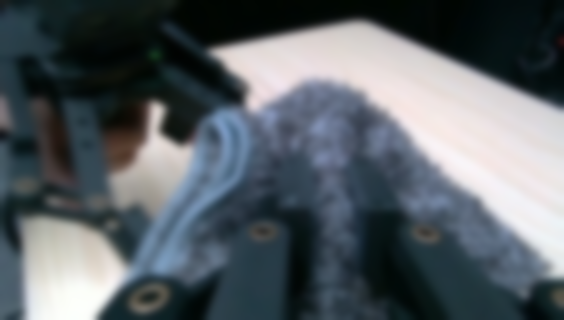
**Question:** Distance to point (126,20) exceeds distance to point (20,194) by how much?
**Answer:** 3.1 cm.

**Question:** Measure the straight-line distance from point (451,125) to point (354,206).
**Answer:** 37.2 cm.

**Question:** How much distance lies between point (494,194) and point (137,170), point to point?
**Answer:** 34.4 cm.

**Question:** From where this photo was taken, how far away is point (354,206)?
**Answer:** 8.2 cm.

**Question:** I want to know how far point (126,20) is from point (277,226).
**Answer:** 13.3 cm.

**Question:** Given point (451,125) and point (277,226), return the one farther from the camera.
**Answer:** Point (451,125).

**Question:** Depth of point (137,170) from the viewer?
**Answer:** 33.0 cm.

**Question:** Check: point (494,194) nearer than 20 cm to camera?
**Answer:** No.

